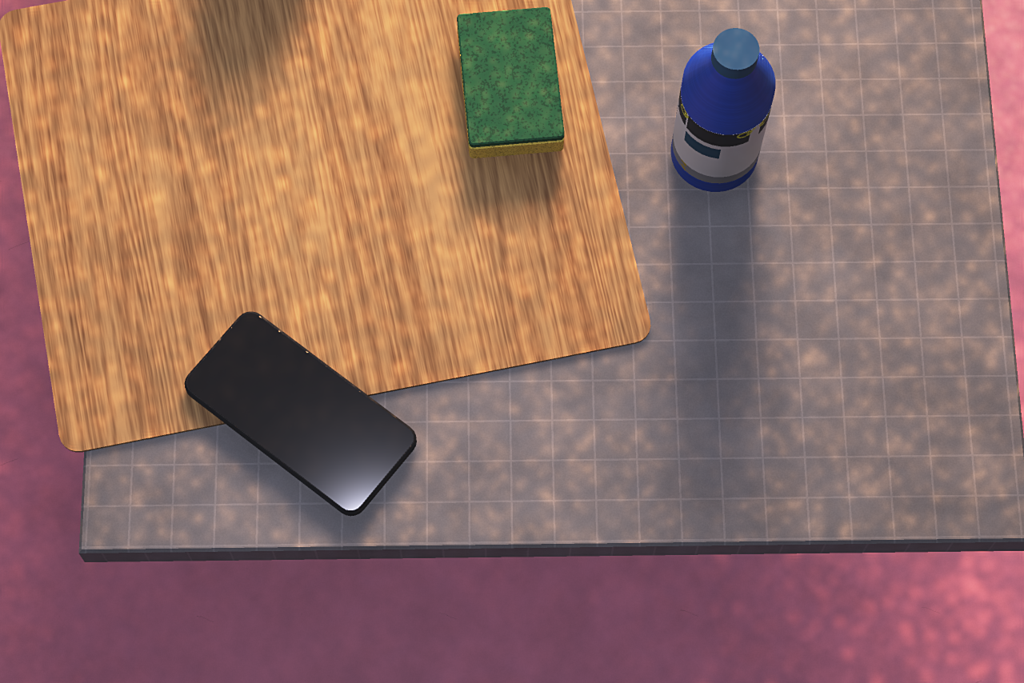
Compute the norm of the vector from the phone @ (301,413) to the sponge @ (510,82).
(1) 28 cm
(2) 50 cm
(1) 28 cm
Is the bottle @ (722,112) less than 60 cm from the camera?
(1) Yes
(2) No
(2) No
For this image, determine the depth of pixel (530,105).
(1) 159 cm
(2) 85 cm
(1) 159 cm
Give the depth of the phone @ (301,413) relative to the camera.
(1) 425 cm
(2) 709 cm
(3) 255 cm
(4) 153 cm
(4) 153 cm
